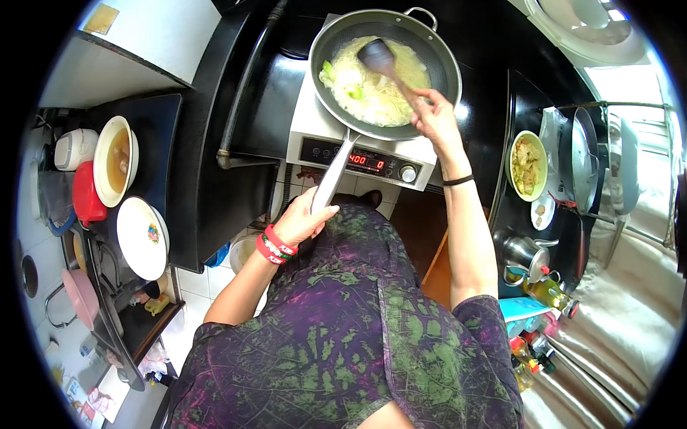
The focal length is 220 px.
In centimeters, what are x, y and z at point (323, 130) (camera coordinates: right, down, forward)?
(-7.0, -20.0, 45.1)

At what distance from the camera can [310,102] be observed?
1.397 ft

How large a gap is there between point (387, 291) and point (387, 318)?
0.133 feet

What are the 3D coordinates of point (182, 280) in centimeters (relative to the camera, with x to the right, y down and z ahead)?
(-133.8, 44.9, 126.4)

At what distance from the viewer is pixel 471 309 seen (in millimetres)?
272

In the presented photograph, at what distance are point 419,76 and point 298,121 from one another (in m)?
0.31

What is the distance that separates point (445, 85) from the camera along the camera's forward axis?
0.42 metres

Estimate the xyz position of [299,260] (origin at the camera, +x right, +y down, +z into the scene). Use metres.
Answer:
(-0.105, 0.073, 0.398)

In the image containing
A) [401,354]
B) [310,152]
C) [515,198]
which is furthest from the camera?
[515,198]

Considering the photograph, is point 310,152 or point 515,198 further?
point 515,198

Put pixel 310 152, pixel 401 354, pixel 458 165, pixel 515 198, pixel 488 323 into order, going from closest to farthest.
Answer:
1. pixel 401 354
2. pixel 488 323
3. pixel 458 165
4. pixel 310 152
5. pixel 515 198

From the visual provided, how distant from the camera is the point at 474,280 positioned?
297mm

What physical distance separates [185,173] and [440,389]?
58.8cm

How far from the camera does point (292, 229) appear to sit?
31.3cm

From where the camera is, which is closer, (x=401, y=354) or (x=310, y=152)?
(x=401, y=354)

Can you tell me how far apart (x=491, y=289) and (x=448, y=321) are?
0.411 feet

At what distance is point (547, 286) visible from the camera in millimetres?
570

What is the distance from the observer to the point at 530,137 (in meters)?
0.45

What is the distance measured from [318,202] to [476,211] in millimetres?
254

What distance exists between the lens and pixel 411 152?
1.979 ft

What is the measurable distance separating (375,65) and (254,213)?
101.6cm

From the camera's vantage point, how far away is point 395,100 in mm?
446

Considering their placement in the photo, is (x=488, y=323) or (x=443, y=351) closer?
(x=443, y=351)
